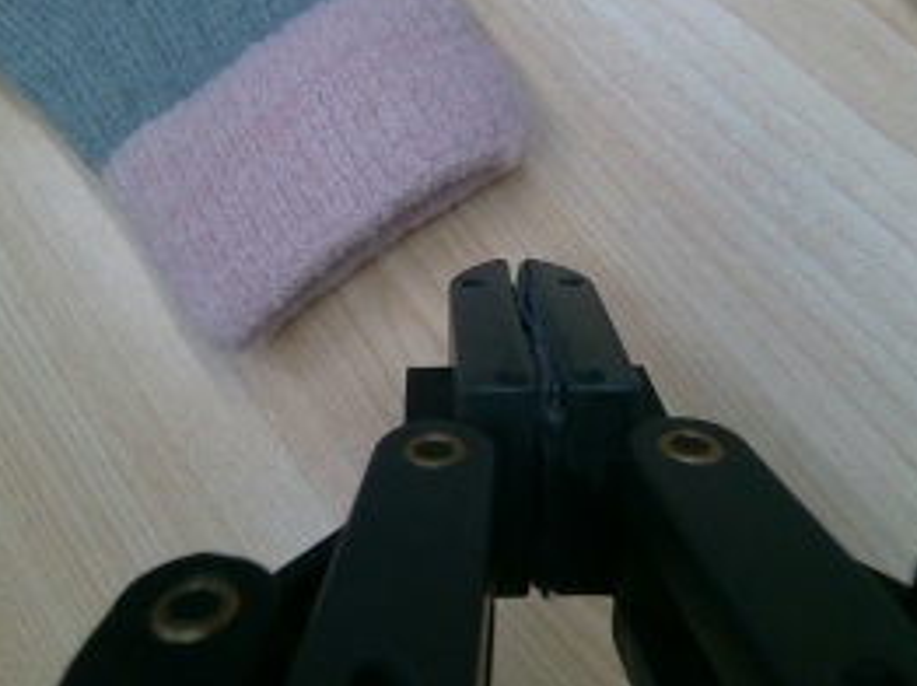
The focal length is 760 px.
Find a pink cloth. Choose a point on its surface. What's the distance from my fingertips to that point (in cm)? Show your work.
Where the fingertips would meet: pixel (510, 313), depth ≈ 11.2 cm
Pink cloth: pixel (355, 124), depth ≈ 14.9 cm
Ahead = object depth − fingertip depth = 14.9 − 11.2 = 3.7 cm
Right of the fingertips ≈ -2.7 cm
Down from the fingertips ≈ -3.5 cm
Distance = √(ahead² + right² + down²) = √(3.7² + (-2.7)² + (-3.5)²) = 5.8 cm
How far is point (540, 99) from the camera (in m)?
0.165
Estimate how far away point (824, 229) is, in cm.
15.0
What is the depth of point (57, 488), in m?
0.160
